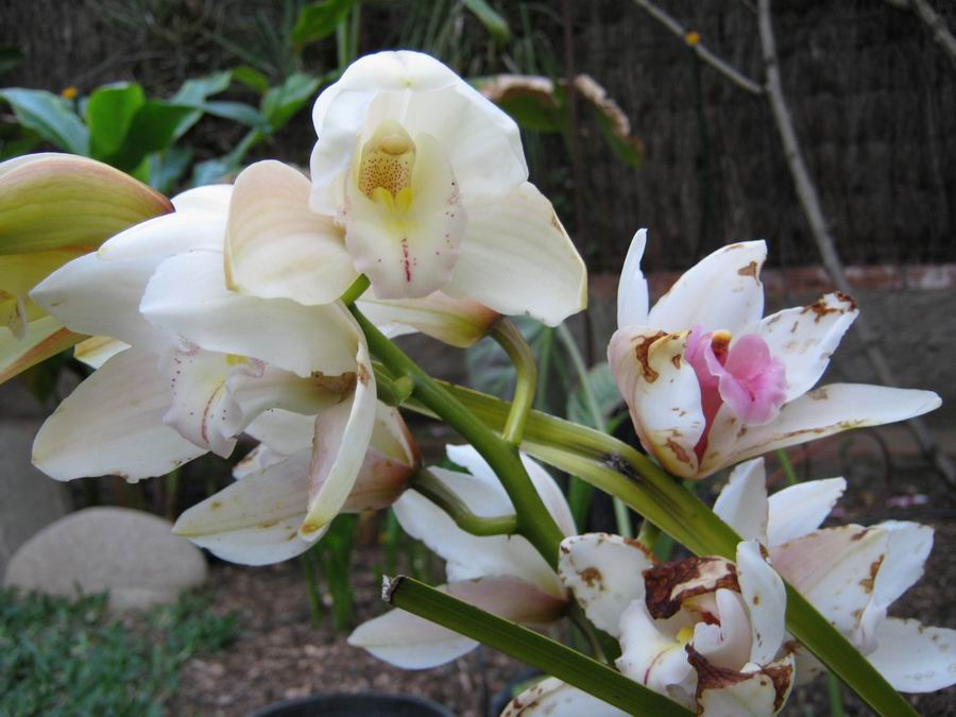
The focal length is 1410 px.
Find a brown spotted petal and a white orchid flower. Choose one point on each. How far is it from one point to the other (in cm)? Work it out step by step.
Brown spotted petal: at (660, 394), depth ~ 34.5 cm
White orchid flower: at (406, 201), depth ~ 34.8 cm
Gap in the image plane ~ 7.9 cm
Depth gap = 34.8 - 34.5 = 0.3 cm
Distance = sqrt(gap in the image plane**2 + depth gap**2) = sqrt(7.9**2 + 0.3**2) = 7.9 cm
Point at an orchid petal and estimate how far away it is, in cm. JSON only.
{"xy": [825, 417], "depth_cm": 35.3}
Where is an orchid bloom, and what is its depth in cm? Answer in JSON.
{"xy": [200, 361], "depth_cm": 33.3}
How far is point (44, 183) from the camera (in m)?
0.319
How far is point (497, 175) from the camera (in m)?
0.336
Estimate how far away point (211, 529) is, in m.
0.358
